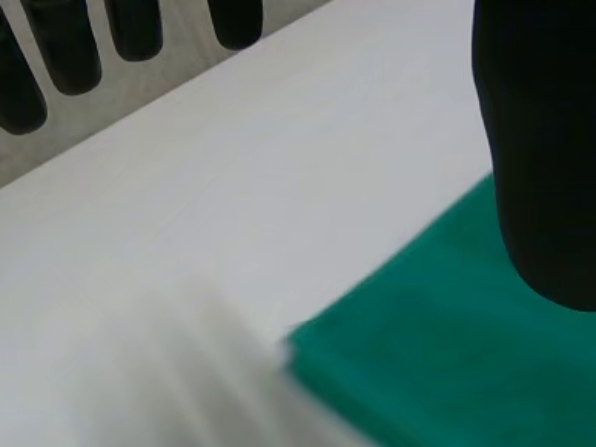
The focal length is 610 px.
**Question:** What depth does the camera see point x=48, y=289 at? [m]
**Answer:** Maybe 0.41 m.

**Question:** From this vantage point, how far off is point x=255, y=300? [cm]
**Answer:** It's about 32 cm away.

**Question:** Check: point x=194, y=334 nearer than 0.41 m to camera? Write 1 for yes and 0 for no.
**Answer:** 1

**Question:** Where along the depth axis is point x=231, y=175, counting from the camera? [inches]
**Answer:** Around 18 in.

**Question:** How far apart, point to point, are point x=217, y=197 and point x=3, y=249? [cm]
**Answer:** Just about 21 cm.

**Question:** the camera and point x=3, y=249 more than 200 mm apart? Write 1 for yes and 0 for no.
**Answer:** 1

